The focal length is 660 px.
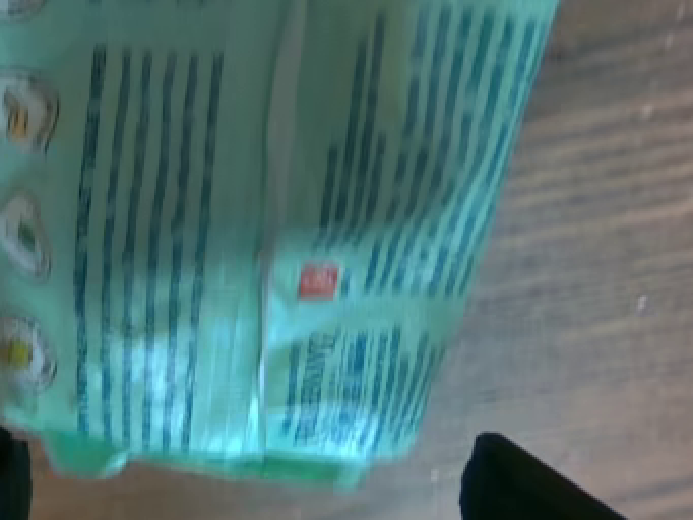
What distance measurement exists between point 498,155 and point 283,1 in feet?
0.113

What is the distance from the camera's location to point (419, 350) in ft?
0.335

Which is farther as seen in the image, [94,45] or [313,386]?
[313,386]

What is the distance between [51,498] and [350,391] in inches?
3.66

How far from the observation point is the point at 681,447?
0.151 metres

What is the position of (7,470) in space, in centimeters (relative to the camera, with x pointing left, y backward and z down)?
(4.8, -8.8, 3.0)

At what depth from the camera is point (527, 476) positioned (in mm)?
84

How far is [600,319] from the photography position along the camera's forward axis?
131 millimetres

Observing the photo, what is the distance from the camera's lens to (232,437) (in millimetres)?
100

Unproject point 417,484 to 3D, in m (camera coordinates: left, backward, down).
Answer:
(-0.015, -0.153, 0.050)

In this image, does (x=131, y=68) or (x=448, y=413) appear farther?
(x=448, y=413)

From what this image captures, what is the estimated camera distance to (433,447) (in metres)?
0.147

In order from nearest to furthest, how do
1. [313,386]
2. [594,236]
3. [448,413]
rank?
[313,386] → [594,236] → [448,413]

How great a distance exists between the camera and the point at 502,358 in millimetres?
135

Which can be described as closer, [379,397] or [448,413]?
[379,397]

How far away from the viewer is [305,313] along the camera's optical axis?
3.66 inches

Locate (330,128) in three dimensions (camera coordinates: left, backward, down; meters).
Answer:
(0.002, -0.082, -0.016)

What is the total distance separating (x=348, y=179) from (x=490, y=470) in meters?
0.043

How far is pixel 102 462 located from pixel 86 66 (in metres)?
0.062

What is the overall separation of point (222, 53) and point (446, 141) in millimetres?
30

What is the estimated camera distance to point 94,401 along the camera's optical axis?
9.4 cm

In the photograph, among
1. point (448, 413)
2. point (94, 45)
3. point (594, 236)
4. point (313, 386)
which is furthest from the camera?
point (448, 413)

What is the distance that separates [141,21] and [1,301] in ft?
0.145
